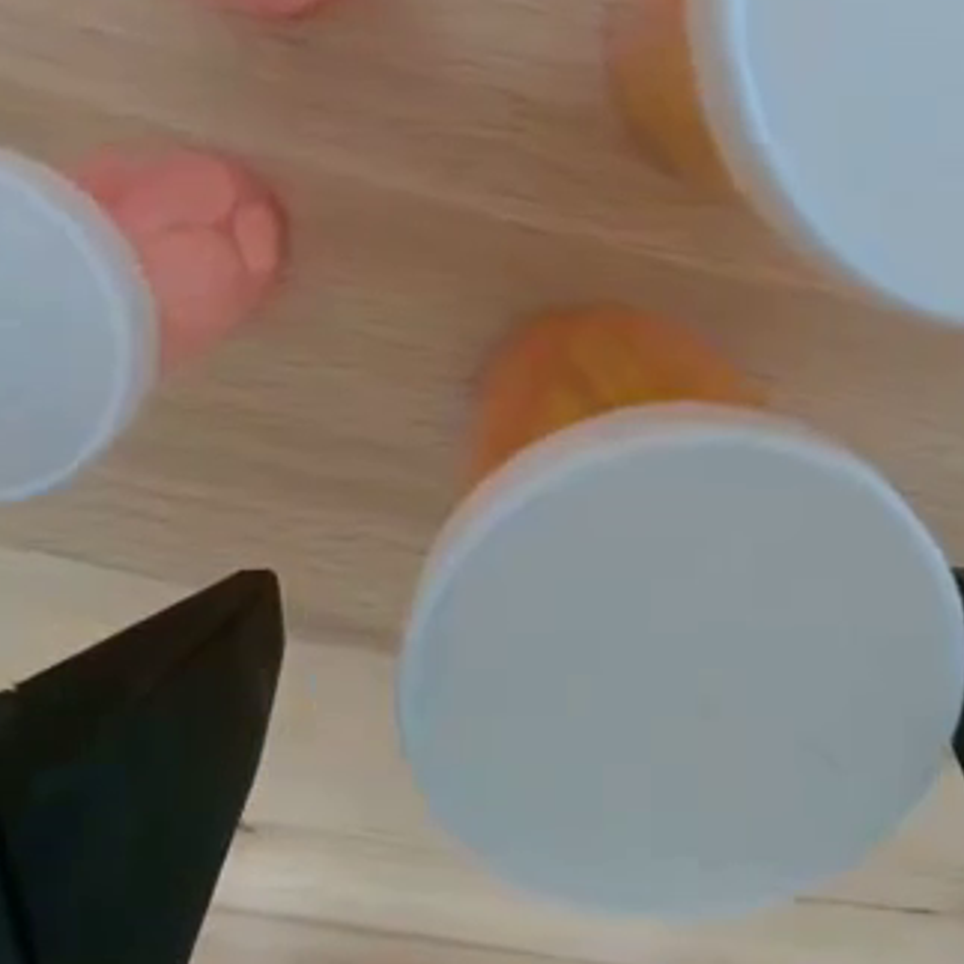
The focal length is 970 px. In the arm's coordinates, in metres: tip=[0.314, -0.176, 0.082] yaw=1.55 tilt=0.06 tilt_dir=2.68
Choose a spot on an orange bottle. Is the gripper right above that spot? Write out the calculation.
Orange bottle: at (684, 687)
Where the gripper would land: (610, 611)
Offset right in the image ≈ 0.004 m
Offset up in the image ≈ 0.004 m
Image right, in the arm's axes = (cos(yaw), sin(yaw)) = (cos(1.55), sin(1.55)) = (0.021, 1.000)
Image up, in the arm's axes = (-sin(yaw), cos(yaw)) = (-1.000, 0.021)
Move = offset right × image right + offset up × image up = 0.004 × (0.021, 1.000) + 0.004 × (-1.000, 0.021) = (-0.004, 0.004) m
Goal = tip + move = (0.314, -0.176) + (-0.004, 0.004) = (0.310, -0.172) m
Length of the move = √((-0.004)² + 0.004²) = 0.006 m
Lined up (within 0.02 m)? 0.006 < 0.02, so yes
